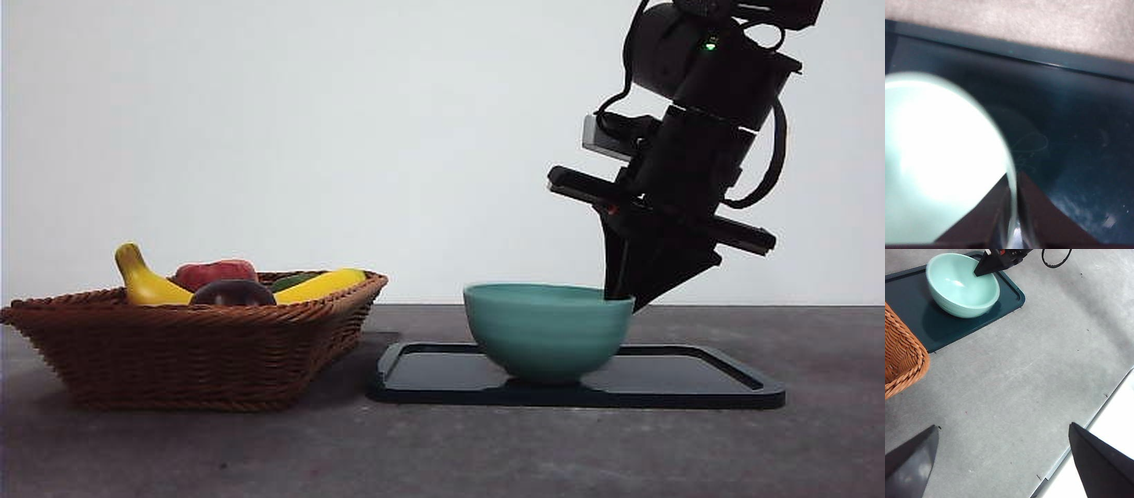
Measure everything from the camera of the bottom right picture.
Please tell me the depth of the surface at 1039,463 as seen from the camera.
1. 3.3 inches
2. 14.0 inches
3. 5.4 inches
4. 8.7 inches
2. 14.0 inches

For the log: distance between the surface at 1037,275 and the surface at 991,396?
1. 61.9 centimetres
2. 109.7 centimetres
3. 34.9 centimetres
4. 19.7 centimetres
3. 34.9 centimetres

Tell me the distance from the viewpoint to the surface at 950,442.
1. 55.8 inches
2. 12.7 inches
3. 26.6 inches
2. 12.7 inches

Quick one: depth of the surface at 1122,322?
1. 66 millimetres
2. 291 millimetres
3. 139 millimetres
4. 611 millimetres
4. 611 millimetres

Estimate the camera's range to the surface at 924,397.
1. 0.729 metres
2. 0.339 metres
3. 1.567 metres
2. 0.339 metres

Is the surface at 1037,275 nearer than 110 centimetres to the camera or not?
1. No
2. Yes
2. Yes

